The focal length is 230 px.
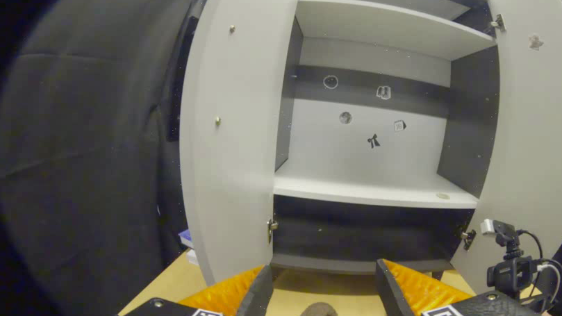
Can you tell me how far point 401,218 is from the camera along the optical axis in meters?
0.625

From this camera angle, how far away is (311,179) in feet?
1.555

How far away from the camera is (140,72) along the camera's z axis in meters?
0.828

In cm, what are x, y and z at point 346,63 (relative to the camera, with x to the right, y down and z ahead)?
(18.5, -32.1, 58.3)

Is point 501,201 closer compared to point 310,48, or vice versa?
point 501,201

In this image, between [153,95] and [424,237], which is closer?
[424,237]

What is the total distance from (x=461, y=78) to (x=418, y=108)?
18.9cm

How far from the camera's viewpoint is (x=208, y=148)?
0.586 feet

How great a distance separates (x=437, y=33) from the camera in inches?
14.48

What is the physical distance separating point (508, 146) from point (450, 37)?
1.149 feet

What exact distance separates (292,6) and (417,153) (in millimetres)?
584

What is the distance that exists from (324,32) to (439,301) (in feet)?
2.290

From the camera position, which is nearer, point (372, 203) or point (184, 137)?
point (184, 137)

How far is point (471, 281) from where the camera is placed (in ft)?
0.860

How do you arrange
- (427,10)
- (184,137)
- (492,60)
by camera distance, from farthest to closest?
(427,10), (492,60), (184,137)

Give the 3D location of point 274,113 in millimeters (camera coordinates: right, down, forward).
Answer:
(-13, -85, 368)

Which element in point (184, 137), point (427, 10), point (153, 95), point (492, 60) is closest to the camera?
point (184, 137)

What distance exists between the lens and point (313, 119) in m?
0.638

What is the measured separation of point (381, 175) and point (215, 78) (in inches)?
23.90

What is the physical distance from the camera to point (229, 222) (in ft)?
0.756

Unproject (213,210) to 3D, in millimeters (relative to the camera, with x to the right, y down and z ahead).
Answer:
(-64, 55, 194)

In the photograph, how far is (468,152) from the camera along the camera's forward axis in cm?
42.1

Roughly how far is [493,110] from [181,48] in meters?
1.308
